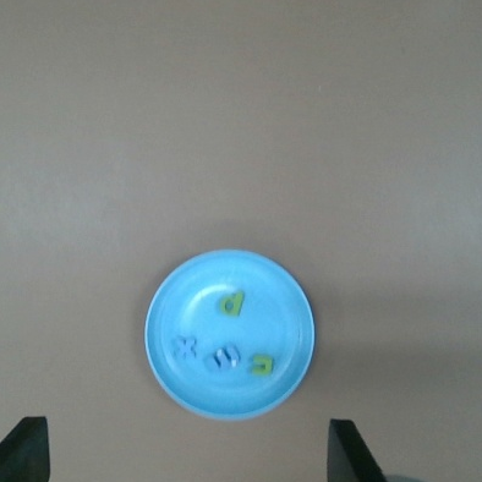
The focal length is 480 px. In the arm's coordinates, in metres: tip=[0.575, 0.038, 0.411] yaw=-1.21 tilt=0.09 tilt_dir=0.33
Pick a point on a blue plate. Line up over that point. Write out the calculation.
Blue plate: at (229, 322)
Going straight down, the gripper lands at: (209, 318)
Offset right in the image ≈ 0.024 m
Offset up in the image ≈ -0.005 m
Image right, in the arm's axes = (cos(yaw), sin(yaw)) = (cos(-1.21), sin(-1.21)) = (0.353, -0.936)
Image up, in the arm's axes = (-sin(yaw), cos(yaw)) = (0.936, 0.353)
Move = offset right × image right + offset up × image up = 0.024 × (0.353, -0.936) + (-0.005) × (0.936, 0.353) = (0.004, -0.024) m
New position = tip + move = (0.575, 0.038) + (0.004, -0.024) = (0.579, 0.014) m
Length of the move = √(0.004² + (-0.024)²) = 0.024 m
Lined up already (within 0.02 m)? 0.024 ≥ 0.02, so no
